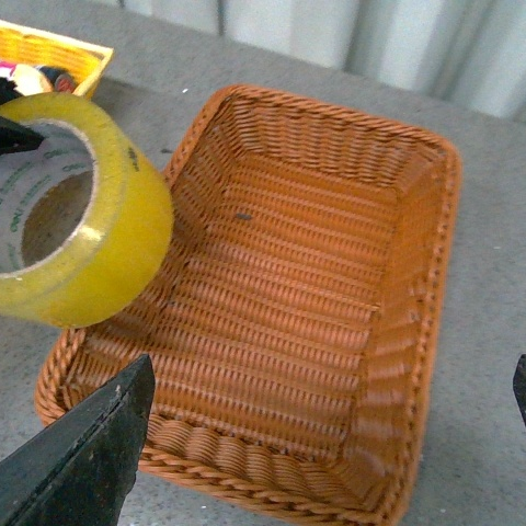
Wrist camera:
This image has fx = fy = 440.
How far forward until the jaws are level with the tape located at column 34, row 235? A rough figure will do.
Along where the gripper points, the separation between its tips and the tape located at column 34, row 235 is 16 cm.
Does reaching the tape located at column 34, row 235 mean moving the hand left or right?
In the photo, the tape located at column 34, row 235 is found to the left of the gripper.
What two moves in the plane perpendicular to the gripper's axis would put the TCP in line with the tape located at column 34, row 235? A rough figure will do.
The sideways and vertical offset from the gripper's axis to the tape located at column 34, row 235 is 16 cm to the left and 4 cm down.
